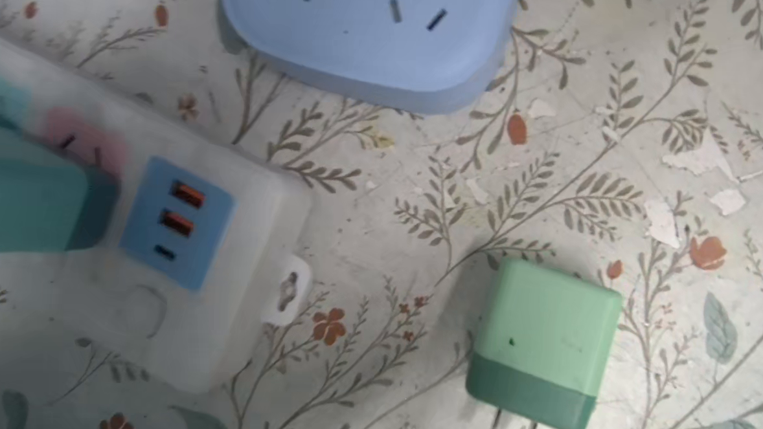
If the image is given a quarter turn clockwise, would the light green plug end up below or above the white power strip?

Below.

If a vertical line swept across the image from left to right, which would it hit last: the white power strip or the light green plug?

The light green plug.

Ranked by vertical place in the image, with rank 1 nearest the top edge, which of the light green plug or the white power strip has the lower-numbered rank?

The white power strip.

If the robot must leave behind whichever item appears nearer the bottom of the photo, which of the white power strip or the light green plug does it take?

The white power strip.

